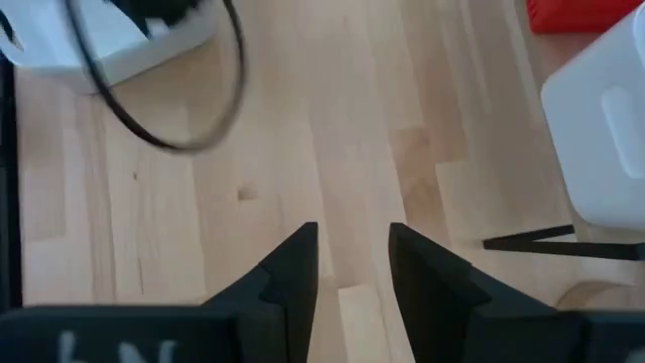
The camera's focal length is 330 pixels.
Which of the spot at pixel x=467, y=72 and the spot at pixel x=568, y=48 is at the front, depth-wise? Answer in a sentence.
Looking at the spot at pixel x=467, y=72 and the spot at pixel x=568, y=48, the camera sits closer to the spot at pixel x=568, y=48.
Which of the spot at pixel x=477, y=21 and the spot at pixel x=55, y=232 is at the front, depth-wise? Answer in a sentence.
Looking at the spot at pixel x=477, y=21 and the spot at pixel x=55, y=232, the camera sits closer to the spot at pixel x=55, y=232.
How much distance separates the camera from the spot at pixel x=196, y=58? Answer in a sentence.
From where the picture was taken, the spot at pixel x=196, y=58 is about 38.9 centimetres away.
